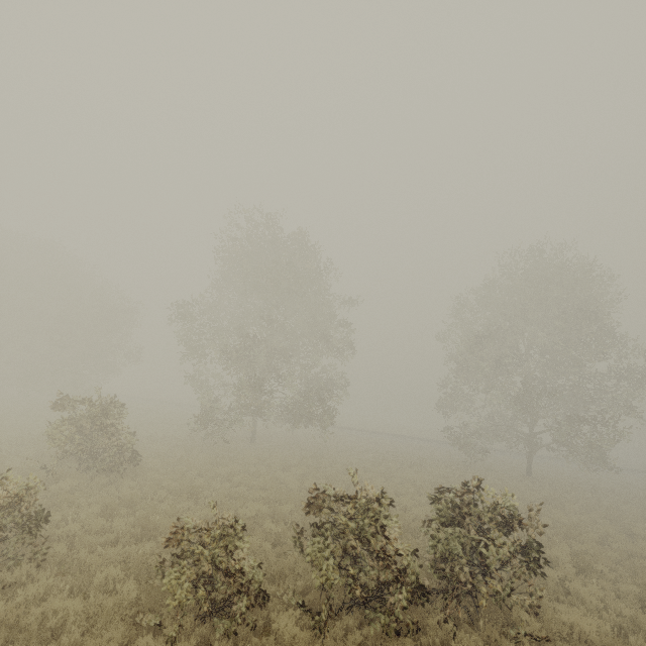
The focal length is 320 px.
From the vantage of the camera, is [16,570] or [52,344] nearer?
[16,570]

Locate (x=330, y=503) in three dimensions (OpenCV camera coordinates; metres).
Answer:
(0.16, 3.84, 6.88)

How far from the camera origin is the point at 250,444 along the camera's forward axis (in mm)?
24625

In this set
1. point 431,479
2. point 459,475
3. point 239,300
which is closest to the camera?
point 431,479

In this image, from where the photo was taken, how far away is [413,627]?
269 inches

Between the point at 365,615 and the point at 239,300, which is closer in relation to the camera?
the point at 365,615

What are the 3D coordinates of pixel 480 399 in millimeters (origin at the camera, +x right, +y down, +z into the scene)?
(14786, 7133, 30234)

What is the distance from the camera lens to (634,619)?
8.10 m

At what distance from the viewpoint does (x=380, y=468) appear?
21609mm

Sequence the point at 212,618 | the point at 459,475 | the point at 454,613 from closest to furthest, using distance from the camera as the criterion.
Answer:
the point at 212,618 < the point at 454,613 < the point at 459,475

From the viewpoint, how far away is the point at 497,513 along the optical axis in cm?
791

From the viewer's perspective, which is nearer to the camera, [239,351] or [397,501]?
[397,501]

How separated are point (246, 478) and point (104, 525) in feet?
20.9

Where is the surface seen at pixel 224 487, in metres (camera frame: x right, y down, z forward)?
(-4.35, 7.24, 14.27)

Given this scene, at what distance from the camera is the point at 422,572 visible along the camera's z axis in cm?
851

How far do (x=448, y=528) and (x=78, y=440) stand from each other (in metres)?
14.2

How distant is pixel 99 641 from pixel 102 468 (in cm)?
872

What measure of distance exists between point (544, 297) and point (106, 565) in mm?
27491

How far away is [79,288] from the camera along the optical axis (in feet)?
107

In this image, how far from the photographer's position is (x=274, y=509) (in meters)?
12.5

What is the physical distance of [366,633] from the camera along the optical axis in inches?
257

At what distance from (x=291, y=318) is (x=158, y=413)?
682 inches
